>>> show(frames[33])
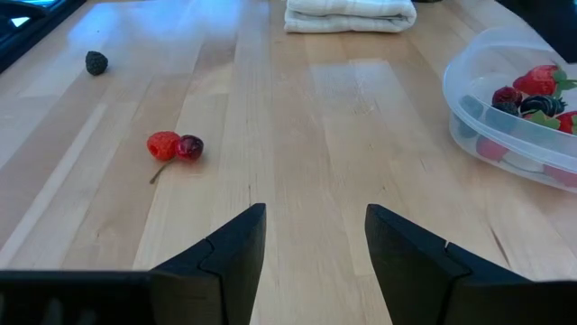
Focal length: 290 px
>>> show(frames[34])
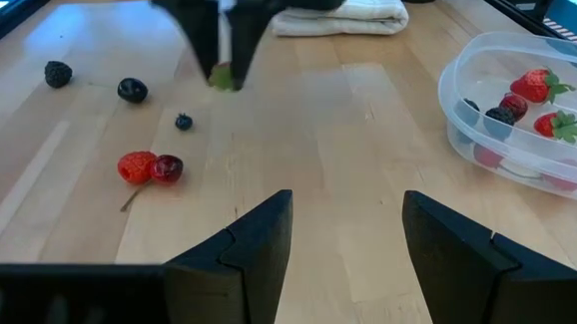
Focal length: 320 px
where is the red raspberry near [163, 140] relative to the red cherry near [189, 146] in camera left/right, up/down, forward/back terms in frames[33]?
0.9 inches to the left, 0.2 inches up and 0.1 inches forward
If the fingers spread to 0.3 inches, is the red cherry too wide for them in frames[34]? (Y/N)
Y
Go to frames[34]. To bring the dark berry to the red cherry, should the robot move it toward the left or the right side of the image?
right
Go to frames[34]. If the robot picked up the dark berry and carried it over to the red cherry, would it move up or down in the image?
down
